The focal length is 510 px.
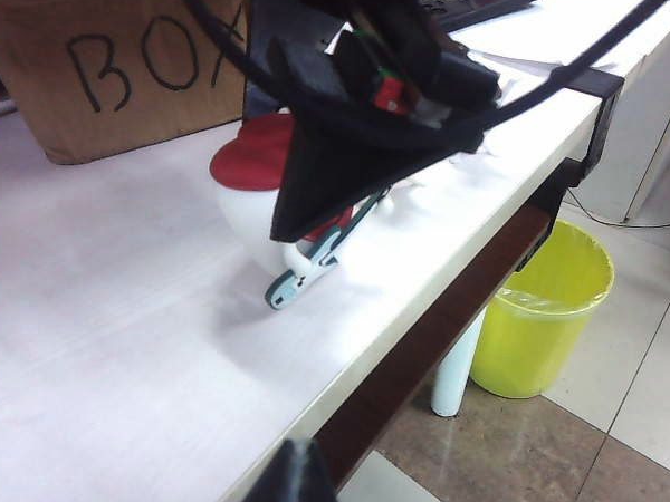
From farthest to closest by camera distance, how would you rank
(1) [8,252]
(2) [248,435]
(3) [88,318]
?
(1) [8,252], (3) [88,318], (2) [248,435]

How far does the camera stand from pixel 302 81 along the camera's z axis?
5.21 inches

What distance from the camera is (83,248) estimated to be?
27.9cm

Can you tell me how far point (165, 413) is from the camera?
0.205 metres

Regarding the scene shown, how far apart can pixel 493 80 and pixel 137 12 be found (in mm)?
261

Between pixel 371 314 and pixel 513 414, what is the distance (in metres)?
0.803

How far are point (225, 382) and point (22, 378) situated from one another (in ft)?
0.284

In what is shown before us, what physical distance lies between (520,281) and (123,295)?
2.945ft

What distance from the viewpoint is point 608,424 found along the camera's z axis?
90.5cm

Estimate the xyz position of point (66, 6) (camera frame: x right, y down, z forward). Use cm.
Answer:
(-14.9, -13.7, 28.9)

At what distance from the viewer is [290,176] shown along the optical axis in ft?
0.573

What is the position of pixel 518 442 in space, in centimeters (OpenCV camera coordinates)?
(32.4, 33.8, 88.6)

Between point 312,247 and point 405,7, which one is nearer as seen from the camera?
point 405,7

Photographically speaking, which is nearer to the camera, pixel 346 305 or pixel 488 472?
pixel 346 305

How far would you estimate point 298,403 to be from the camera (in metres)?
0.204

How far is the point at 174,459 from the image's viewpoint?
19.1 centimetres

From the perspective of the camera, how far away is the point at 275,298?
8.95 inches
